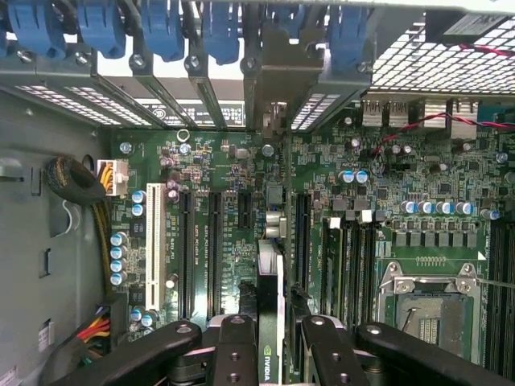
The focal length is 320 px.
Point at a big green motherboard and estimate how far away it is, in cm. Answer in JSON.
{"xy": [383, 239], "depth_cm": 22.8}
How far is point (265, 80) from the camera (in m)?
0.12
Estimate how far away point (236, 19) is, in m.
0.10
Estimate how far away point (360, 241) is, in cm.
22.5
